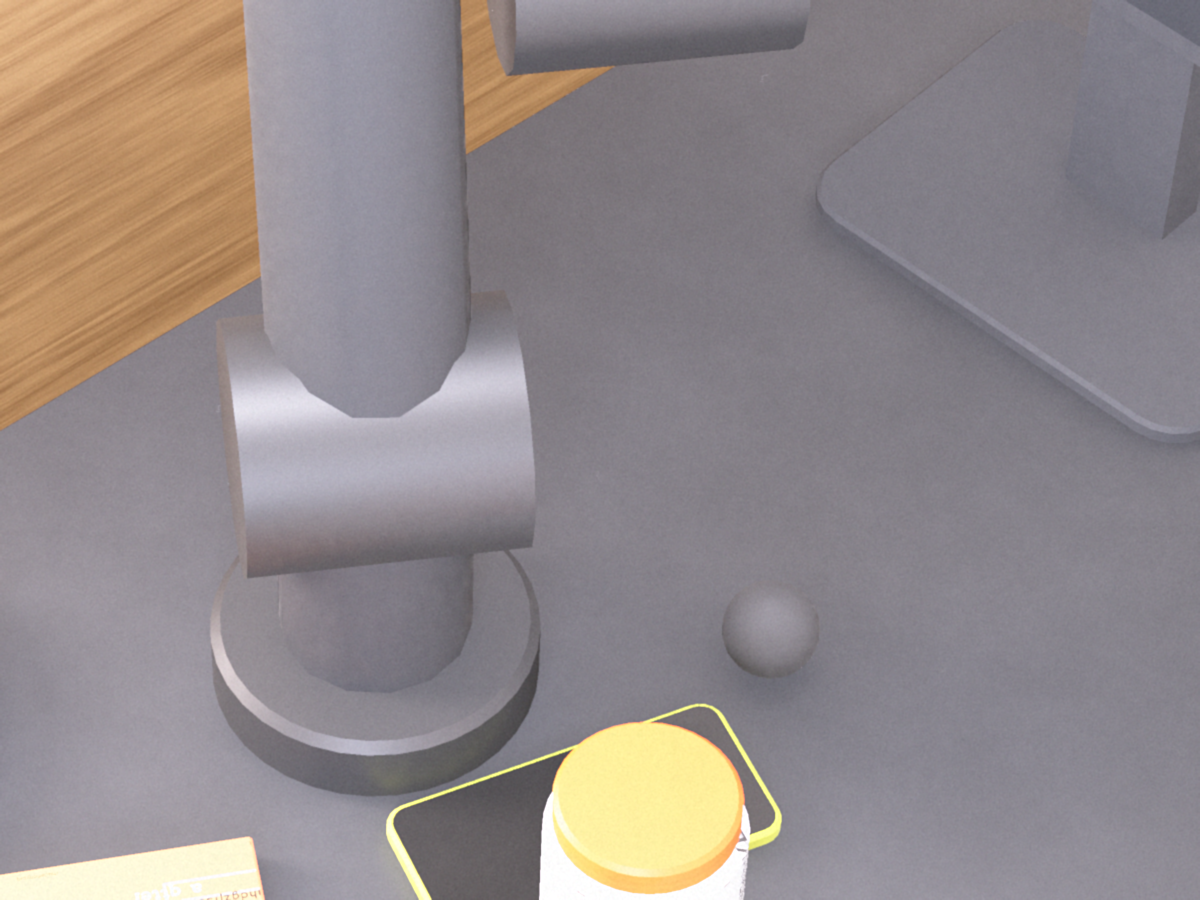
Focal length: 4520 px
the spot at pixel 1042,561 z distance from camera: 1.9 m
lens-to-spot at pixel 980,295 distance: 2.0 m
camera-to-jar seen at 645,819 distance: 1.6 m
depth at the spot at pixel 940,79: 2.1 m
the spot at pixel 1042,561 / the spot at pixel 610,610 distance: 0.2 m
